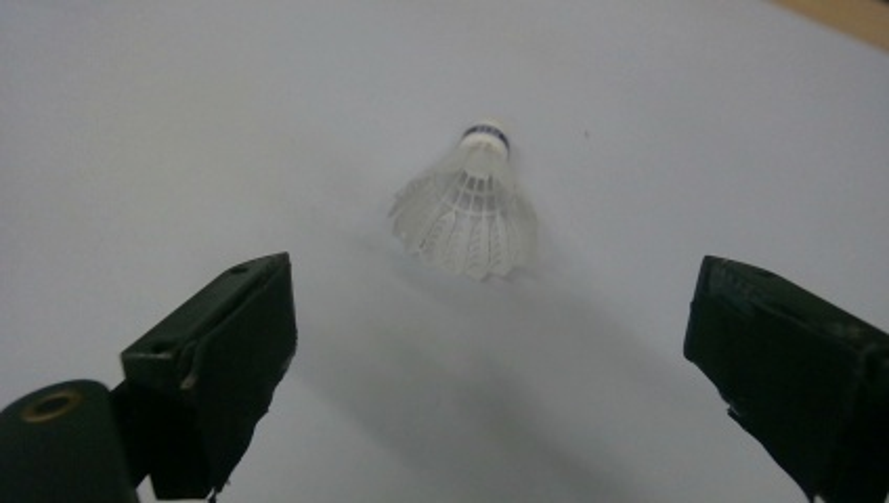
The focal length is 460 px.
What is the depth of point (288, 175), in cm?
23.5
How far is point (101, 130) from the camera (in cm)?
23.7
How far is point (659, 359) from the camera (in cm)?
21.0
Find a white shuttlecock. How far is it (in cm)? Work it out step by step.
Position in the image: (464, 216)
Endpoints: (397, 234), (519, 189)
Span in the image = sqrt((519 - 397)^2 + (234 - 189)^2) = 130 px
Actual span: about 6.9 cm
Distance from the camera = focal length * actual span / span in the image = 460 * 6.9 / 130 = 24.4 cm
